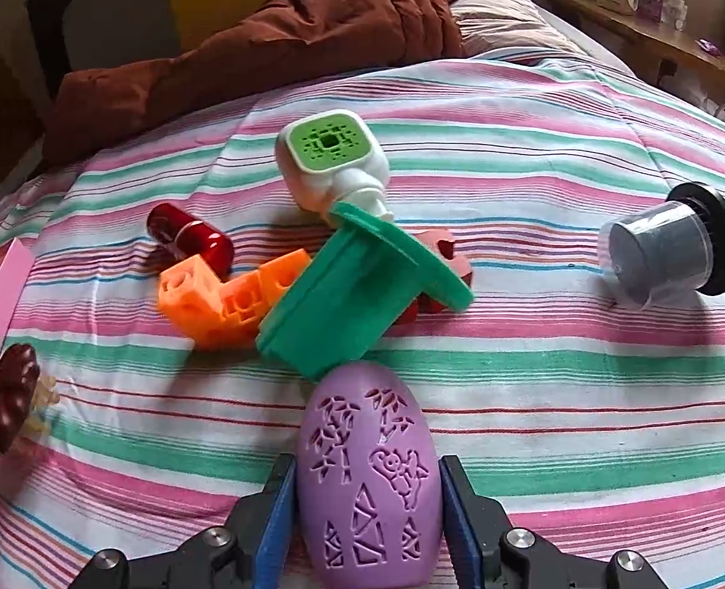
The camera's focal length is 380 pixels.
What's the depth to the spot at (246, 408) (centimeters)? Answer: 14
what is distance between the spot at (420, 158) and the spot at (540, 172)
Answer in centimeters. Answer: 7
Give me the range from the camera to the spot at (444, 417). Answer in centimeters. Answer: 13
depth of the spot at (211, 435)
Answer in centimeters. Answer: 14
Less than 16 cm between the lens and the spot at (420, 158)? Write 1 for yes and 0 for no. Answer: 0
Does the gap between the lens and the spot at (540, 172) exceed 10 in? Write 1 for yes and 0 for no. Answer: 0
